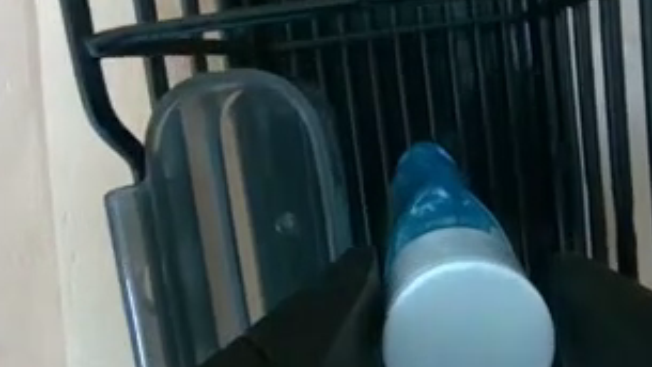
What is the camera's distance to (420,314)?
9.2 cm

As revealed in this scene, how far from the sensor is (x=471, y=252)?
9.3 centimetres

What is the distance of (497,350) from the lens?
91 millimetres

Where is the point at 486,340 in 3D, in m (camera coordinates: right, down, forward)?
(0.022, 0.021, 0.091)

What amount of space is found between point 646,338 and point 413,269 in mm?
32

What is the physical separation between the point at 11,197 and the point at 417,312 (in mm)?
186

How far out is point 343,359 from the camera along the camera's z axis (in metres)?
0.08

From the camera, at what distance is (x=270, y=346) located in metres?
0.07

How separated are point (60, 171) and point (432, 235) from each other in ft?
0.53

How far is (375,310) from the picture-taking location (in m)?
0.10

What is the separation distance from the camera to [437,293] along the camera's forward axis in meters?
0.09

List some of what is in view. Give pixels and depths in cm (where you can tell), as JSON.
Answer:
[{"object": "white cap", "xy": [449, 269], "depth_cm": 9.1}, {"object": "clear cup", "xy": [238, 214]}]

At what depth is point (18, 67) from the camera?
0.762 feet

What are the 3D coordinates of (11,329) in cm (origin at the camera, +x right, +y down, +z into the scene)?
(-10.3, 4.8, 24.2)
